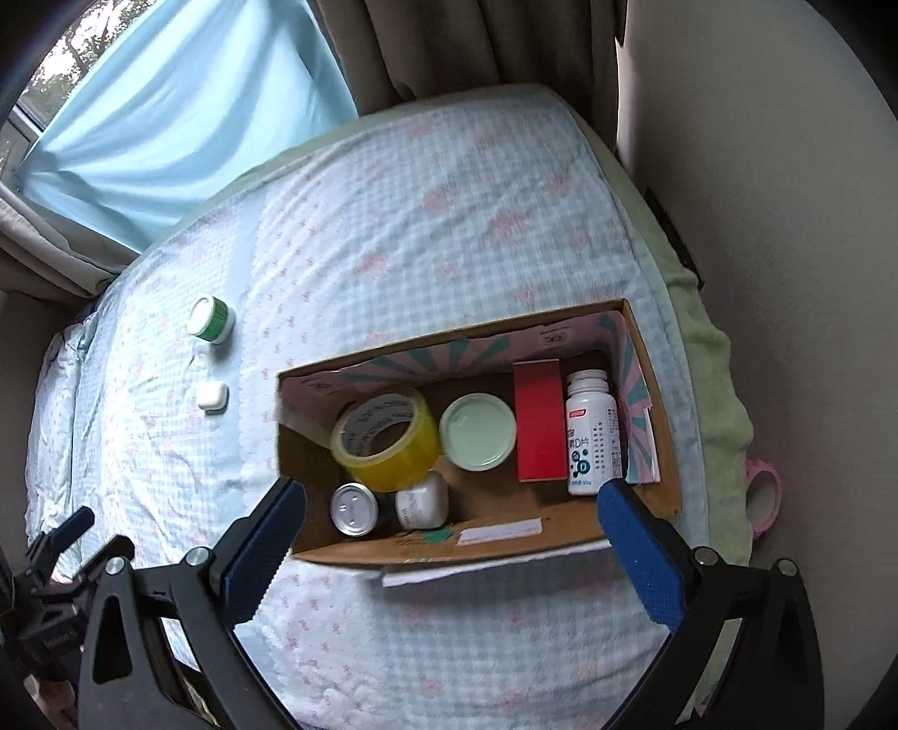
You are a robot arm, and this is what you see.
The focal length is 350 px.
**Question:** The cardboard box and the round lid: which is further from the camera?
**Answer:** round lid

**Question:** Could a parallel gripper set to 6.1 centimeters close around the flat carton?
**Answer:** yes

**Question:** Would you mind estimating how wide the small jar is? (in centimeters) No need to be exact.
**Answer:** 5

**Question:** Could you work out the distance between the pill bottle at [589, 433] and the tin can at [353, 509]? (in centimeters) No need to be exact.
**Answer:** 22

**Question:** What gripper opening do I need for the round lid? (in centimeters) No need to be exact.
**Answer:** 7

